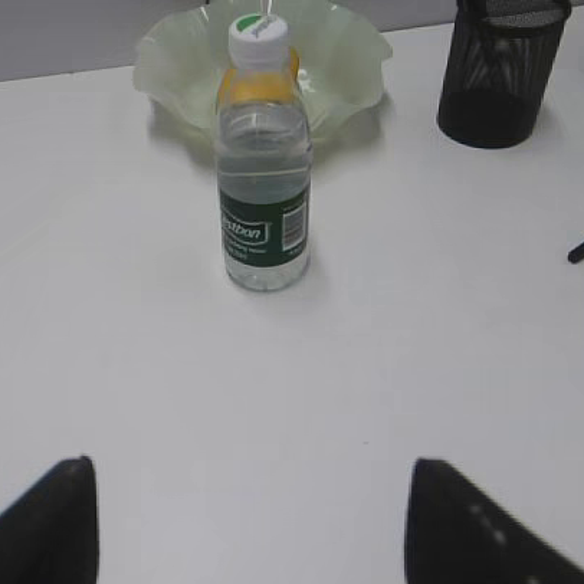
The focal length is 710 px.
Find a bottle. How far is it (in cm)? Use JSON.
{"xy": [263, 147], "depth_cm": 39.9}
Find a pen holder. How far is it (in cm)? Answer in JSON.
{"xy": [507, 39], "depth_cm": 51.7}
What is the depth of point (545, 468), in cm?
38.6
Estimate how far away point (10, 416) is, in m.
0.424
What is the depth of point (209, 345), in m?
0.452
